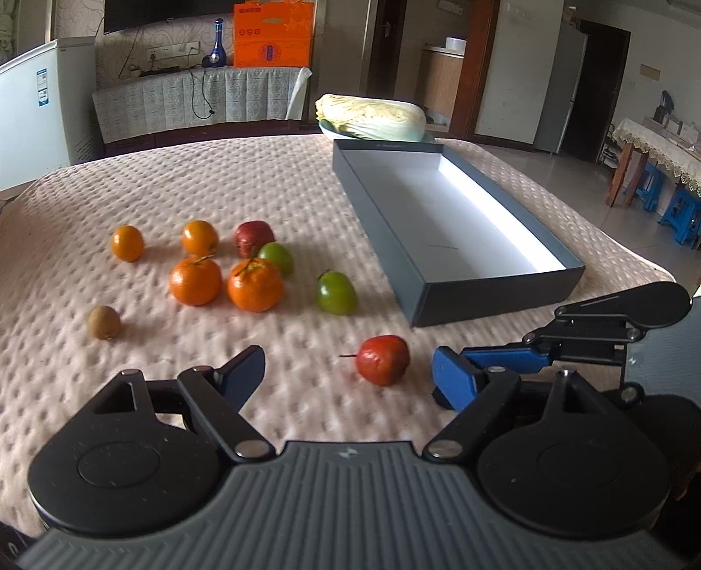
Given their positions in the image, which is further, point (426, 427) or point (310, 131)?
point (310, 131)

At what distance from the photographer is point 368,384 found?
0.623 ft

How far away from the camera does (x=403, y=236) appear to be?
0.317m

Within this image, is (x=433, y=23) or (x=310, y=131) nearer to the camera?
(x=310, y=131)

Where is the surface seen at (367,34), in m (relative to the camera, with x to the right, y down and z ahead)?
(0.123, -1.604, 1.763)

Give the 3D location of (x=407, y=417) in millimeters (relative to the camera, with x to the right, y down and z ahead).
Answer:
(33, 82, 173)

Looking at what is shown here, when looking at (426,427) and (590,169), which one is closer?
(426,427)

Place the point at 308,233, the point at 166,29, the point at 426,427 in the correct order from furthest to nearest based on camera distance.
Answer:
the point at 166,29 > the point at 308,233 > the point at 426,427

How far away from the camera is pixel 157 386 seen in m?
0.081

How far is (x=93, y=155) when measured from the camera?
142.3cm

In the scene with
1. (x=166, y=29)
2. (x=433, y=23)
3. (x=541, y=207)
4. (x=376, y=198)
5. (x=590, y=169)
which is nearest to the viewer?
(x=376, y=198)

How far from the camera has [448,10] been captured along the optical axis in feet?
8.754

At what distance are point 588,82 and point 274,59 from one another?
3422 millimetres

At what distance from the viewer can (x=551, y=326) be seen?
158mm

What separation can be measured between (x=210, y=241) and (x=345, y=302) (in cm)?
12.9

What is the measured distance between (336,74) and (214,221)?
204.2cm

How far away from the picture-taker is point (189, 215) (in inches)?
12.61

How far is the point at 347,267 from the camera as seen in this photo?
0.277 metres

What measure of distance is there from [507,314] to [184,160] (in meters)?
0.479

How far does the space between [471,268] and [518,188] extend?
0.961 ft

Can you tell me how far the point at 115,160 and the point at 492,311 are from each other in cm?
60.6

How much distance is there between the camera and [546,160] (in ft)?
8.931

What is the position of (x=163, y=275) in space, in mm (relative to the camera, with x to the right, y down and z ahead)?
(-156, 0, 243)
